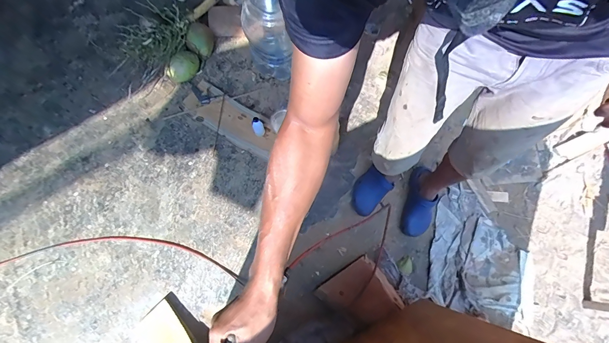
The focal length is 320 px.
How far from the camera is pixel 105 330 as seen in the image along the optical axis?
1105mm

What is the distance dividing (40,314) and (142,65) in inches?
38.68

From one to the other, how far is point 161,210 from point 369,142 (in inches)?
33.93

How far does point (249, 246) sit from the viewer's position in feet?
3.864

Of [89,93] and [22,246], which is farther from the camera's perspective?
[89,93]

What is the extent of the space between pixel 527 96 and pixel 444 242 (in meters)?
0.785

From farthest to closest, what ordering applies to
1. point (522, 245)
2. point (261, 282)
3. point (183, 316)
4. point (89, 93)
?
point (89, 93)
point (522, 245)
point (183, 316)
point (261, 282)

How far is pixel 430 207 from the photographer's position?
4.064 ft

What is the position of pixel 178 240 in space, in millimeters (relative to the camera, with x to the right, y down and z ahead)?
(-472, 257, 1194)

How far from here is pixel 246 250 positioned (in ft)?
3.847

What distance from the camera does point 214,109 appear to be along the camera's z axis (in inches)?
52.68

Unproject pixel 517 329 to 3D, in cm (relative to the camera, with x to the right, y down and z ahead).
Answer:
(77.0, 57.2, 115.3)

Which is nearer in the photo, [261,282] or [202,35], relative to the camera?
[261,282]

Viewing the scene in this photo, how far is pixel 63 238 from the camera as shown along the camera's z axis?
1211 millimetres

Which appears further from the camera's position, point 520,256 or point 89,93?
point 89,93

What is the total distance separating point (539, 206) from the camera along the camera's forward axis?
1293 millimetres

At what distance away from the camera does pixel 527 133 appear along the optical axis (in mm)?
686

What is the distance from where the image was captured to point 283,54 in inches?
51.74

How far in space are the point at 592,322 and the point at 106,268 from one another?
5.844ft

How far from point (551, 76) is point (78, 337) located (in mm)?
1522

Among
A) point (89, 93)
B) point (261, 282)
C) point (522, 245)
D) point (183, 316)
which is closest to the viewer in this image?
point (261, 282)

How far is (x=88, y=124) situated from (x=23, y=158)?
0.323 m

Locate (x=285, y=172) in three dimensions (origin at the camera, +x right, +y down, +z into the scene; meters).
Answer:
(-0.028, 0.002, 0.469)
